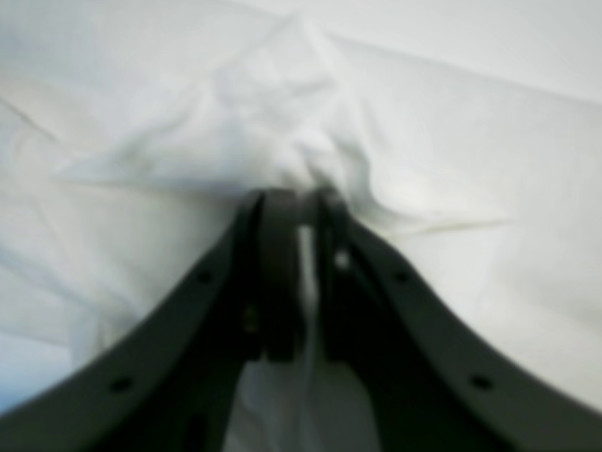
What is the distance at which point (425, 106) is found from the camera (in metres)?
0.127

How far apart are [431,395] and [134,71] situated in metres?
0.126

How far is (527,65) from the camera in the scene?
0.124 meters

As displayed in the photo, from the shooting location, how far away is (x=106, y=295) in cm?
13.1

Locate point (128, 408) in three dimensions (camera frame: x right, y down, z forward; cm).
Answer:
(-2.3, 2.4, 5.2)

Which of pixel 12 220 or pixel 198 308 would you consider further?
pixel 12 220

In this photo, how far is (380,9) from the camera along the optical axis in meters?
0.125

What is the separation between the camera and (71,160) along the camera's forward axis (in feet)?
0.435

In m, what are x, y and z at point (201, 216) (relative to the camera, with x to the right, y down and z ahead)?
(-0.031, -0.003, 0.124)

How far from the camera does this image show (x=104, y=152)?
131 millimetres

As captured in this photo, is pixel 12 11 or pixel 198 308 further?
pixel 12 11

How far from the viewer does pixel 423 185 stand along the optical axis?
0.396 ft

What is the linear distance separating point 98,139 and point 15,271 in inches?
2.13

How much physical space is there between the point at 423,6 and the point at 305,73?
0.138ft

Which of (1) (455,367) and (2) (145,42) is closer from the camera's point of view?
(1) (455,367)

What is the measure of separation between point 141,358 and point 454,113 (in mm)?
112

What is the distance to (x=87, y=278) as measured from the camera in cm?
13.3

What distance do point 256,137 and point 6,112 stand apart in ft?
0.283

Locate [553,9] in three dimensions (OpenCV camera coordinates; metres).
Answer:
(0.076, -0.065, 0.122)

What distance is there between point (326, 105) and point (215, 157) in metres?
0.036

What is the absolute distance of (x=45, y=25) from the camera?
0.131 meters
